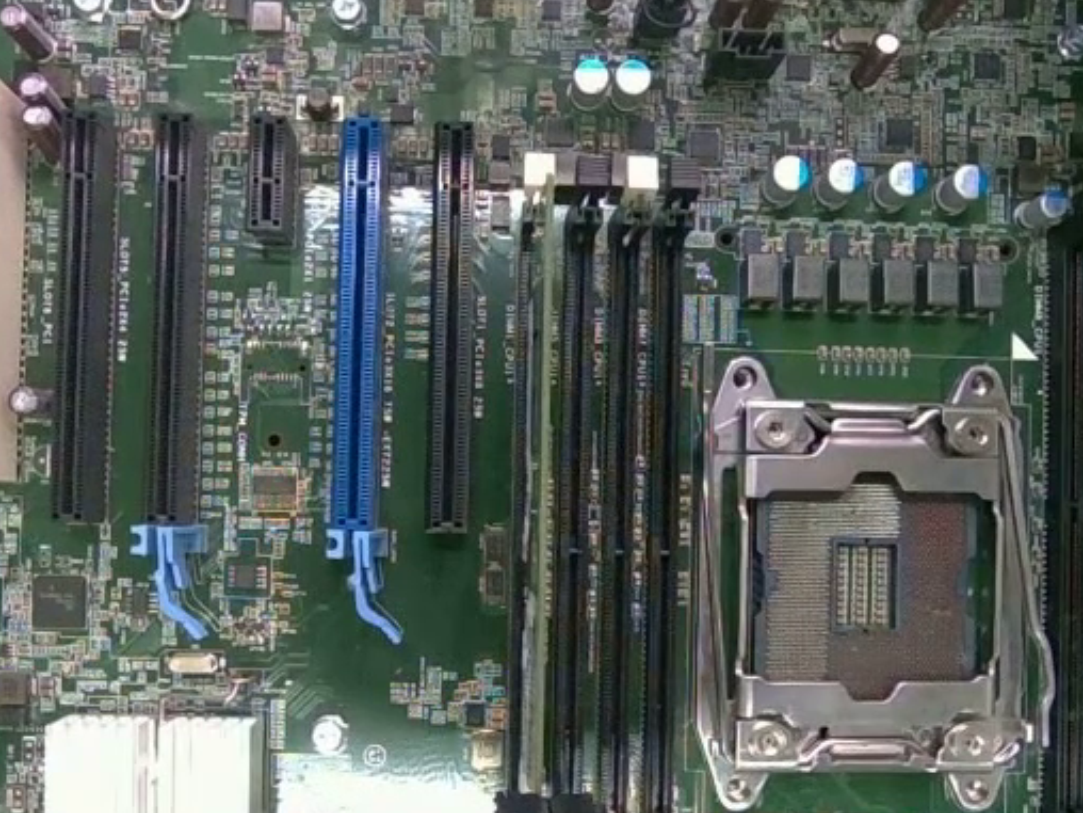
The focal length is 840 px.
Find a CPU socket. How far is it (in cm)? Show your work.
Pixel: (866, 622)
Endpoints: (872, 768), (876, 403)
Span in pixels = √((876 - 872)² + (768 - 403)²) = 365 px
Actual span ≈ 8.3 cm
Depth = focal length × actual span / span in pixels = 840 × 8.3 / 365 = 19.1 cm
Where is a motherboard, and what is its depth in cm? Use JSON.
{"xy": [393, 408], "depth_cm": 19.2}
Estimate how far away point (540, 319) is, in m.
0.19
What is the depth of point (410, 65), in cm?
19.3
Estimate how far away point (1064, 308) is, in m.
0.19
